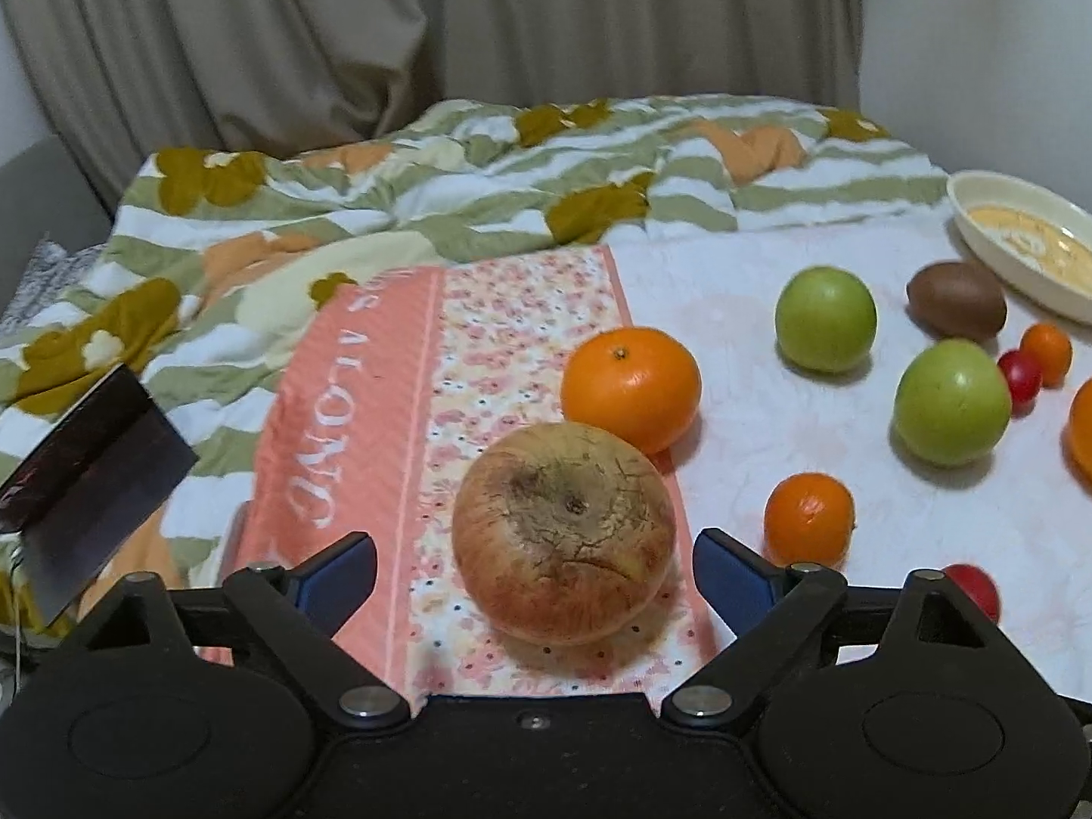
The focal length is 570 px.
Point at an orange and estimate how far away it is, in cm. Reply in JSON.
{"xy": [631, 383], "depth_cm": 21.6}
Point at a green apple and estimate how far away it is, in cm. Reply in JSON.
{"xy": [953, 397], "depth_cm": 18.2}
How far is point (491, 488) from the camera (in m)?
0.163
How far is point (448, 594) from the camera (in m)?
0.205
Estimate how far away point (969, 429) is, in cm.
17.9
